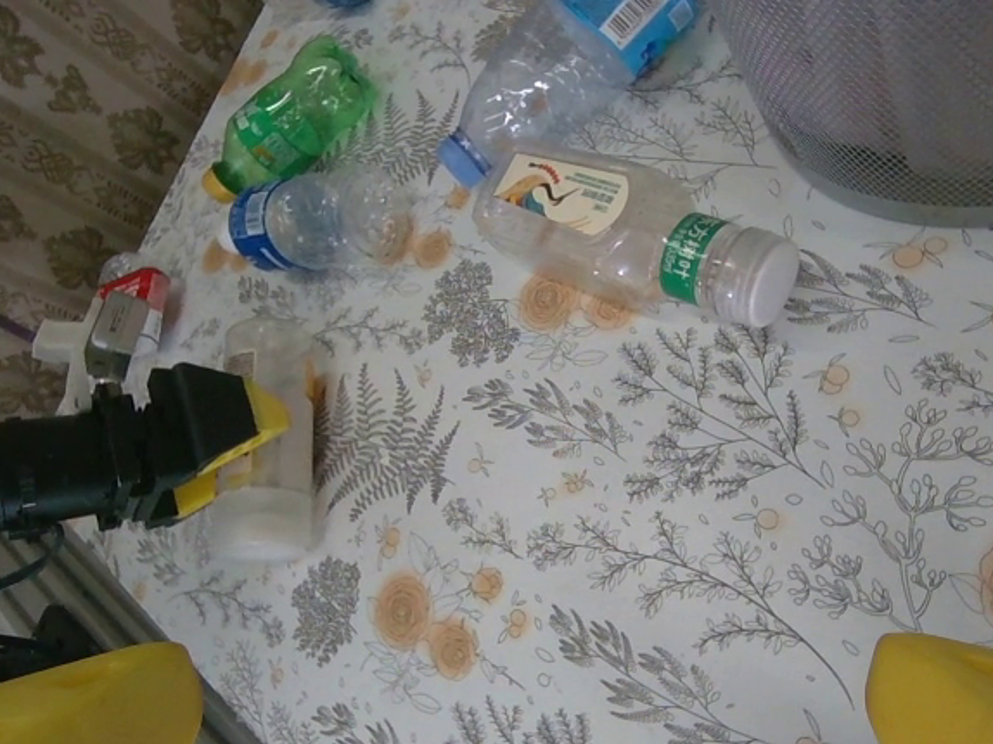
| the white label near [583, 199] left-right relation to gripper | right |
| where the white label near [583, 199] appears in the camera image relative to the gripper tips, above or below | above |
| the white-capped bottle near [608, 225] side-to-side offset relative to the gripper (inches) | right 1.5 |
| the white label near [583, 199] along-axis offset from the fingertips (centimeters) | 26.1 |
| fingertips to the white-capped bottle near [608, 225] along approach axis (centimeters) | 24.5 |
